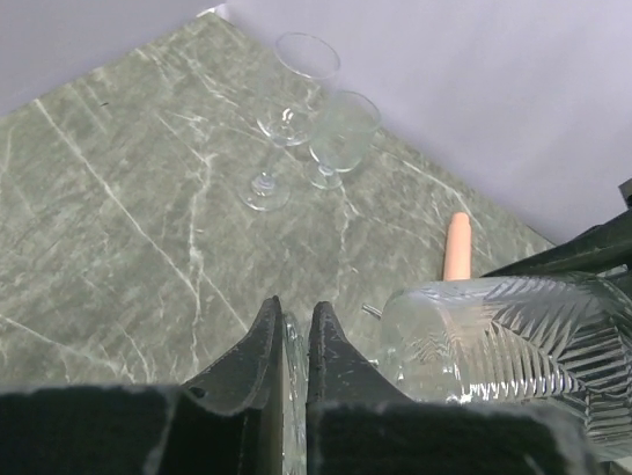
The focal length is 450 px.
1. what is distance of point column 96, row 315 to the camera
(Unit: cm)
about 42.7 cm
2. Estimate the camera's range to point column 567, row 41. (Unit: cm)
about 55.6 cm
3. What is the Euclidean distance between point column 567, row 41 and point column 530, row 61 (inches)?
about 1.9 in
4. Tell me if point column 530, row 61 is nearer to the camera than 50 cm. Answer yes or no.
no
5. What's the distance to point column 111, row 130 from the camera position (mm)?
about 552 mm
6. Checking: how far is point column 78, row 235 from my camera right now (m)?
about 0.466 m
